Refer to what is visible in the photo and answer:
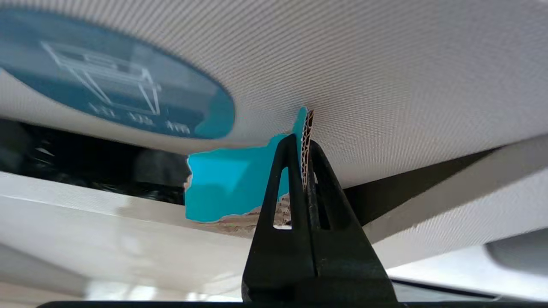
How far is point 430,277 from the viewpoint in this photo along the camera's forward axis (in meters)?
0.346

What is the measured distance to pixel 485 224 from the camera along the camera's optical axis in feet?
0.439

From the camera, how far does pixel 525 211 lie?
118 mm

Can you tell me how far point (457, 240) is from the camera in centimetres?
15.8

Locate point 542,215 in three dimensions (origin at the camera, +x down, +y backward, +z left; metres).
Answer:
(0.025, -0.119, -0.116)

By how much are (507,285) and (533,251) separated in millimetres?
64

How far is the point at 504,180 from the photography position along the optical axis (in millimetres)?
104

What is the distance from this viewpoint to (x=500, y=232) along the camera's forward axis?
140 millimetres

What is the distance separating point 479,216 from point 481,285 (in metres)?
0.320

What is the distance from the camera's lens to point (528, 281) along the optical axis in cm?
37.5

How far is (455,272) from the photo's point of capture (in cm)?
35.7

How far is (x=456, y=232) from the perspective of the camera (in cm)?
14.7

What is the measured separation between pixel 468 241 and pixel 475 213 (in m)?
0.047

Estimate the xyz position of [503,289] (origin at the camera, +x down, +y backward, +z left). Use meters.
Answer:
(0.174, -0.363, -0.304)

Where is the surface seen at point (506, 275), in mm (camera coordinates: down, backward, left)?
(159, -372, -315)

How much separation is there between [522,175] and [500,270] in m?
0.382
